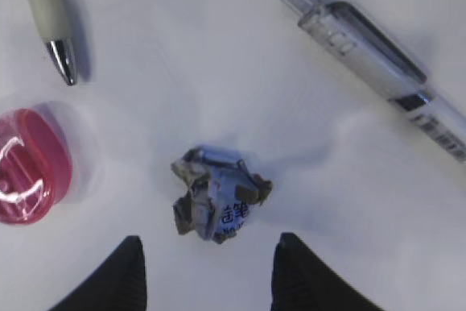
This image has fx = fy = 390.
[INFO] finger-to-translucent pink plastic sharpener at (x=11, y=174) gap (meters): 0.082
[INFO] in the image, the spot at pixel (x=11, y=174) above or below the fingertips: above
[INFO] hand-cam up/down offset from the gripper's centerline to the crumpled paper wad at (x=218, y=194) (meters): up 0.003
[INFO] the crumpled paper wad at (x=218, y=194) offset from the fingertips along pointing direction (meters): 0.027
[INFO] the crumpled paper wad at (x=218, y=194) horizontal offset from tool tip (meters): right 0.005
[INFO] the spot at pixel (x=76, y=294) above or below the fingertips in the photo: below
